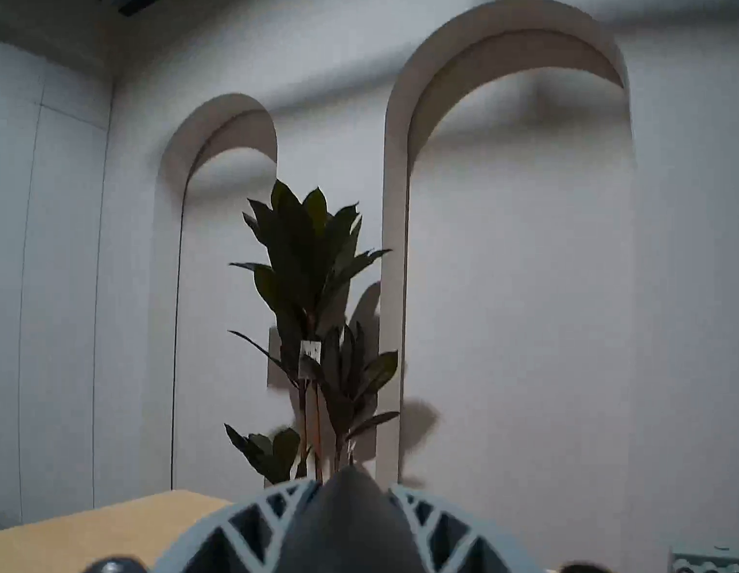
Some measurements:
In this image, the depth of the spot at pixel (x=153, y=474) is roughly 220 centimeters.
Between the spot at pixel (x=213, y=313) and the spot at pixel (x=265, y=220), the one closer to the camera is the spot at pixel (x=265, y=220).
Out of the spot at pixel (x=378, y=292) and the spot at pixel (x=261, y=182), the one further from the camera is the spot at pixel (x=261, y=182).
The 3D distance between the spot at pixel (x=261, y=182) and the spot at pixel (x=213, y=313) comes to 67 centimeters.
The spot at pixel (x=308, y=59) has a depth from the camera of 197 centimeters.
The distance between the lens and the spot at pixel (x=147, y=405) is 221 centimeters.
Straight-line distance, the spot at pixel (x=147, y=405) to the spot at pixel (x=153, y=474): 36 centimeters.
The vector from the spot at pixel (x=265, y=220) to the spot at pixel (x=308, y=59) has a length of 88 centimeters.
